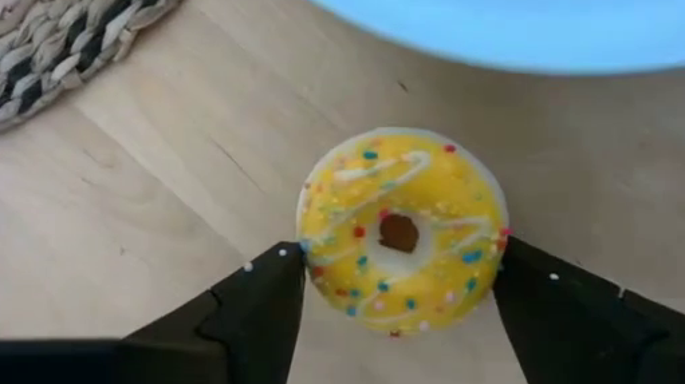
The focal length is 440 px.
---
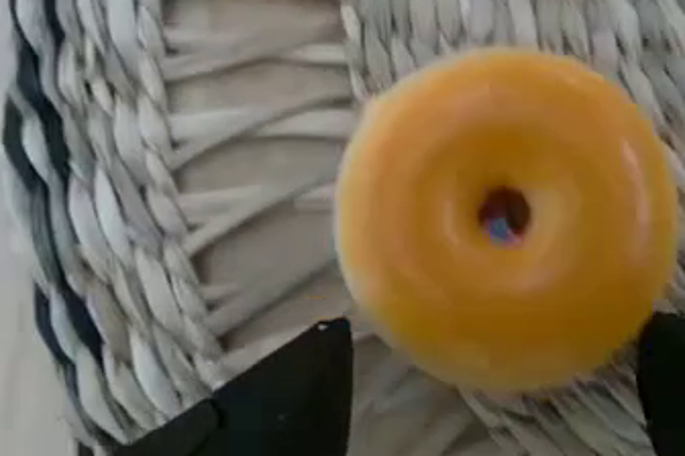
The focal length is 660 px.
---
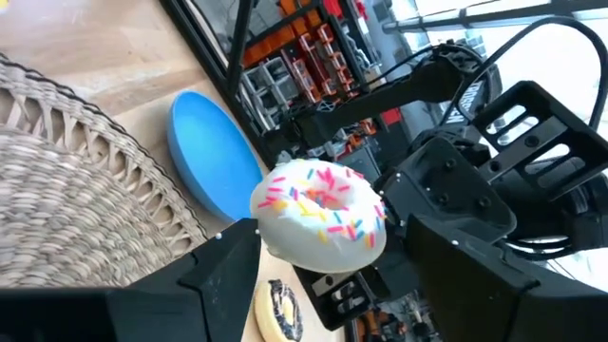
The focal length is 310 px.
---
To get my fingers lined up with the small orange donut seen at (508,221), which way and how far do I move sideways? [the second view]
Right by 0.1 cm.
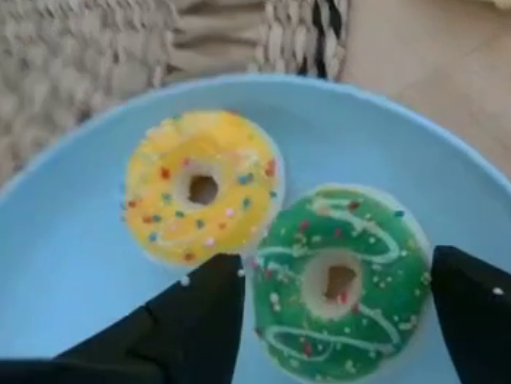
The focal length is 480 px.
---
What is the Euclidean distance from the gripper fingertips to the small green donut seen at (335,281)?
0.5 cm.
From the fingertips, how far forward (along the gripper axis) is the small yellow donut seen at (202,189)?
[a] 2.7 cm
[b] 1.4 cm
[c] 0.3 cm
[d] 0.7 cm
[a] 2.7 cm
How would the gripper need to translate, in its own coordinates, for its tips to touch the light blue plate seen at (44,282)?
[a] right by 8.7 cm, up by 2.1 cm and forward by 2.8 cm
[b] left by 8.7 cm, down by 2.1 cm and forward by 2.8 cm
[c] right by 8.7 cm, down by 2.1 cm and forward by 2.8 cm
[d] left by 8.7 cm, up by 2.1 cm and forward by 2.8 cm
[b] left by 8.7 cm, down by 2.1 cm and forward by 2.8 cm
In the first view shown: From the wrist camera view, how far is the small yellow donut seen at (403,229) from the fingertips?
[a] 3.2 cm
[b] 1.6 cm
[b] 1.6 cm
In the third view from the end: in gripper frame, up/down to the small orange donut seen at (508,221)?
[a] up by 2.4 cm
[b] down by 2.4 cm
[a] up by 2.4 cm
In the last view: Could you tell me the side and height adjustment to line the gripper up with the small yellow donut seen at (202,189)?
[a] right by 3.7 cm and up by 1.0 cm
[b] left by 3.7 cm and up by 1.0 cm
[b] left by 3.7 cm and up by 1.0 cm
